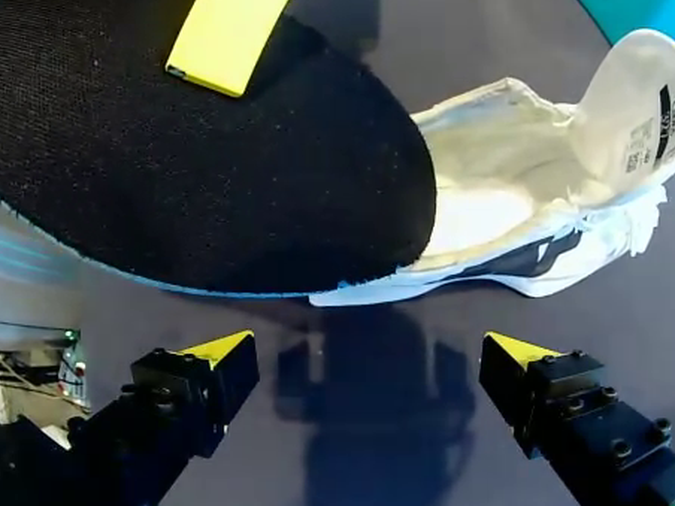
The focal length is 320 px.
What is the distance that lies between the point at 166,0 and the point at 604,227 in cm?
22.8

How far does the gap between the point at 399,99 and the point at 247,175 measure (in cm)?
21.2

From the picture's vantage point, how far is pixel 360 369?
20.2 cm

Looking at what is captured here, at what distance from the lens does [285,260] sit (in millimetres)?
74

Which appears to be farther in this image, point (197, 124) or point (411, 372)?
point (411, 372)

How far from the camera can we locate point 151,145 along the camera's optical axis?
56 mm

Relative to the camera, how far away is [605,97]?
8.3cm

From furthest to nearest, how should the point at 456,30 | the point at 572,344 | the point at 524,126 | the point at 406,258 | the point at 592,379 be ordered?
1. the point at 456,30
2. the point at 572,344
3. the point at 524,126
4. the point at 406,258
5. the point at 592,379

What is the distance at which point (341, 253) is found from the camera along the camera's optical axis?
8.4 centimetres

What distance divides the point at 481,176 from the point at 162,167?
17.8cm

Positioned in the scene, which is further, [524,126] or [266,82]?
[524,126]

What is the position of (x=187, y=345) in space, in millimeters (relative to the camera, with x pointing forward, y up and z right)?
(220, -74, -118)

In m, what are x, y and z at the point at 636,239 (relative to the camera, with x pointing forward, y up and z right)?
(0.121, 0.003, 0.173)

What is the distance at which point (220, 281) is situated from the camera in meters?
0.06

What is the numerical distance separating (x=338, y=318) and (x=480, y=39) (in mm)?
298

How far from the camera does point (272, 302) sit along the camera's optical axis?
8.59 inches

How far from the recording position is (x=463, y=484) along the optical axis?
17.4 cm

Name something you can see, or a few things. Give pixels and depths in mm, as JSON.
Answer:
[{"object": "insole", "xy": [157, 142], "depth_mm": 57}]
